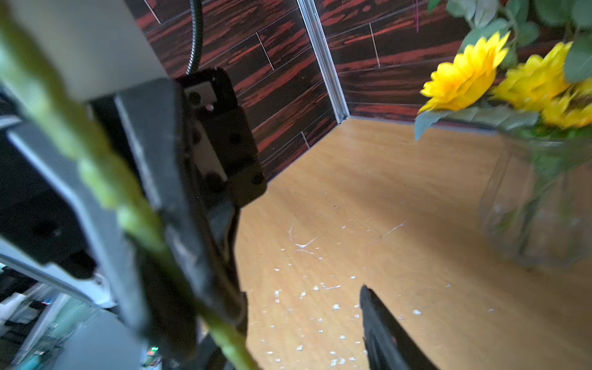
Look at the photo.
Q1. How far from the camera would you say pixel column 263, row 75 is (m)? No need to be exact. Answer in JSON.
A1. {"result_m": 0.70}

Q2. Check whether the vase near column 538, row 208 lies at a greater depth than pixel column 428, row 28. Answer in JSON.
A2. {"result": false}

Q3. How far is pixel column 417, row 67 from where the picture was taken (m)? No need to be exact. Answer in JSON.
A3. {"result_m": 0.54}

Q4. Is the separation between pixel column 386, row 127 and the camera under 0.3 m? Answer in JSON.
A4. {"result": false}

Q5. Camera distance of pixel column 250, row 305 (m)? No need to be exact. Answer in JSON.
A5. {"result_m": 0.42}

